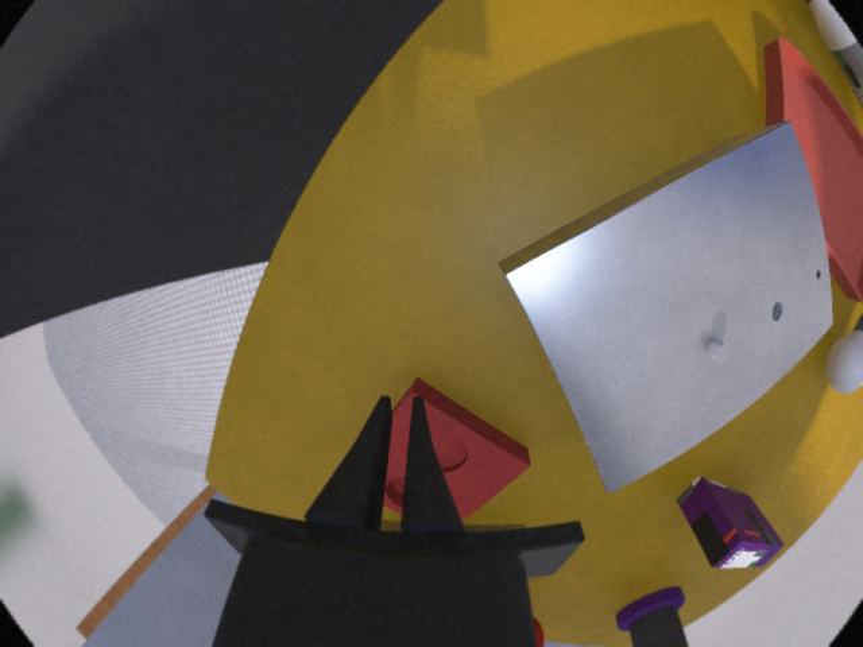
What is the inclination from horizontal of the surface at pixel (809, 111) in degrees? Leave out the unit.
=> 0
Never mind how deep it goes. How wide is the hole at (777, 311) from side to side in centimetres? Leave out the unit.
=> 0.9
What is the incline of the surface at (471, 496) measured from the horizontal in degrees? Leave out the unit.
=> 0
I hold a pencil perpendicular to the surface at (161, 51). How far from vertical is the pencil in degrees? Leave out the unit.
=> 90
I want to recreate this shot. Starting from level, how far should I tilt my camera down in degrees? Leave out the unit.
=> 72
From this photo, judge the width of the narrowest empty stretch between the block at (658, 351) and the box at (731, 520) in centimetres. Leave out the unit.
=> 9.1
